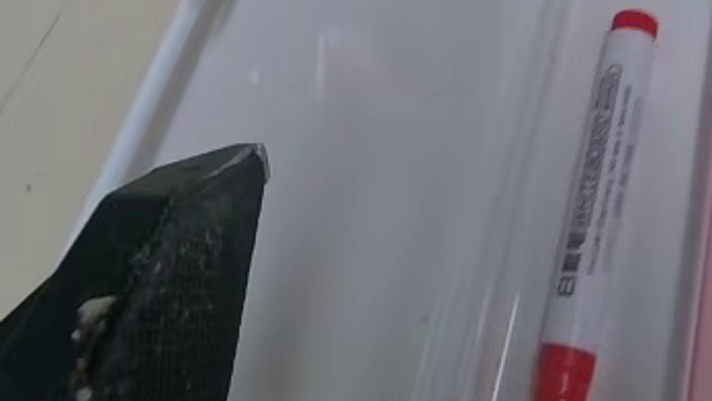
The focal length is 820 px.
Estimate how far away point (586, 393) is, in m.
0.191
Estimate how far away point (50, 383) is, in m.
0.059
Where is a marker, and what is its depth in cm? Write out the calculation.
Location: (580, 291)
Edges: (560, 246), (610, 256)
Size in pixels = √((610 - 560)² + (256 - 246)²) = 51 px
True size ≈ 1.3 cm
Depth = focal length · true size / size in pixels = 820 · 1.3 / 51 = 20.9 cm
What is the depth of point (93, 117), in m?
0.255
